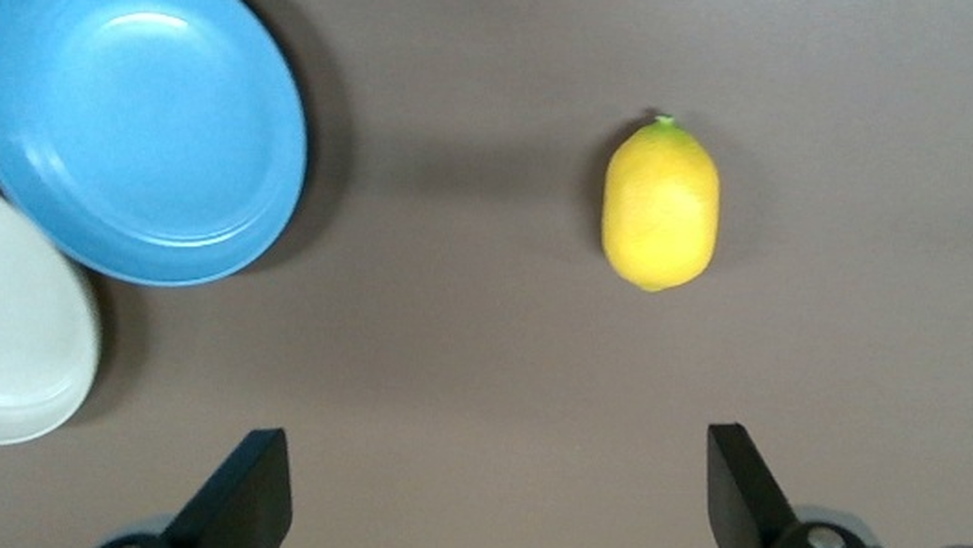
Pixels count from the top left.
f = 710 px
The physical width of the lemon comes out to 5.6cm.
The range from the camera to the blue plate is 41.1cm.
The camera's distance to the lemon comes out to 34.1cm.
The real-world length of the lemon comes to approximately 8.8cm.
